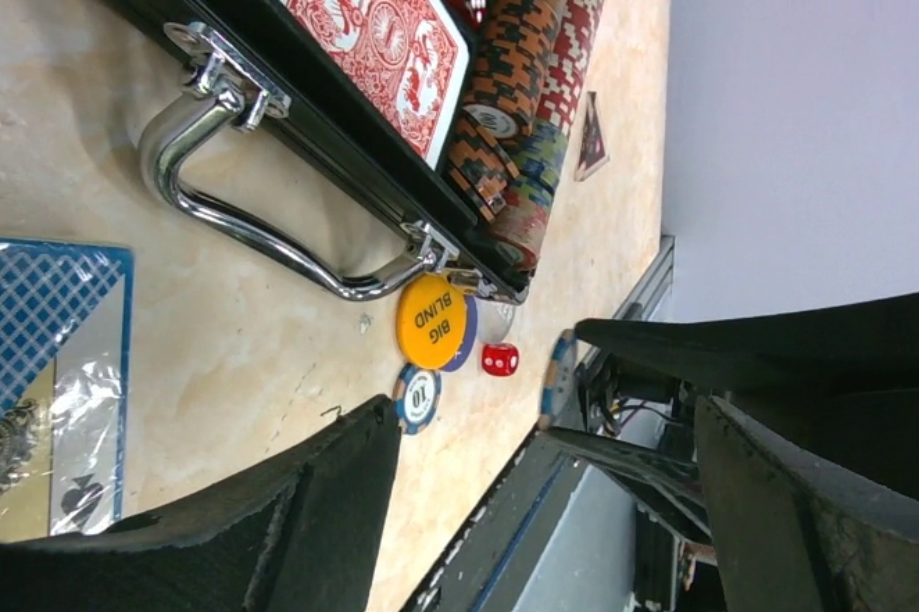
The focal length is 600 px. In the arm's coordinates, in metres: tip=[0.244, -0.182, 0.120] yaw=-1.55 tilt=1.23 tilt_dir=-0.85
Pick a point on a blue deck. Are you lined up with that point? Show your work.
Blue deck: at (31, 347)
Going straight down, the gripper lands at: (229, 360)
Error right in the picture ~ -0.065 m
Error up in the picture ~ 0.021 m
Picture right, in the arm's axes = (cos(yaw), sin(yaw)) = (cos(-1.55), sin(-1.55)) = (0.021, -1.000)
Picture up, in the arm's axes = (-sin(yaw), cos(yaw)) = (1.000, 0.021)
Move = error right * picture right + error up * picture up = -0.065 * (0.021, -1.000) + 0.021 * (1.000, 0.021) = (0.020, 0.065) m
New position = tip + move = (0.244, -0.182) + (0.020, 0.065) = (0.264, -0.117) m
Distance to move = sqrt(0.020**2 + 0.065**2) = 0.068 m
Lined up (within 0.02 m)? 0.068 >= 0.02, so no
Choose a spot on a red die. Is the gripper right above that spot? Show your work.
Red die: at (500, 360)
Going straight down, the gripper lands at: (229, 360)
Error right in the picture ~ 0.182 m
Error up in the picture ~ -0.043 m
Picture right, in the arm's axes = (cos(yaw), sin(yaw)) = (cos(-1.55), sin(-1.55)) = (0.021, -1.000)
Picture up, in the arm's axes = (-sin(yaw), cos(yaw)) = (1.000, 0.021)
Move = error right * picture right + error up * picture up = 0.182 * (0.021, -1.000) + (-0.043) * (1.000, 0.021) = (-0.039, -0.183) m
New position = tip + move = (0.244, -0.182) + (-0.039, -0.183) = (0.205, -0.365) m
Distance to move = sqrt((-0.039)**2 + (-0.183)**2) = 0.187 m
Lined up (within 0.02 m)? 0.187 >= 0.02, so no
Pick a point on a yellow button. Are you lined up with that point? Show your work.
Yellow button: at (433, 321)
Going straight down, the gripper lands at: (229, 360)
Error right in the picture ~ 0.114 m
Error up in the picture ~ -0.007 m (as if seen from straight overhead; perspective puts the point's pixel above the landing spot)
Picture right, in the arm's axes = (cos(yaw), sin(yaw)) = (cos(-1.55), sin(-1.55)) = (0.021, -1.000)
Picture up, in the arm's axes = (-sin(yaw), cos(yaw)) = (1.000, 0.021)
Move = error right * picture right + error up * picture up = 0.114 * (0.021, -1.000) + (-0.007) * (1.000, 0.021) = (-0.005, -0.114) m
New position = tip + move = (0.244, -0.182) + (-0.005, -0.114) = (0.239, -0.296) m
Distance to move = sqrt((-0.005)**2 + (-0.114)**2) = 0.114 m
Lined up (within 0.02 m)? 0.114 >= 0.02, so no
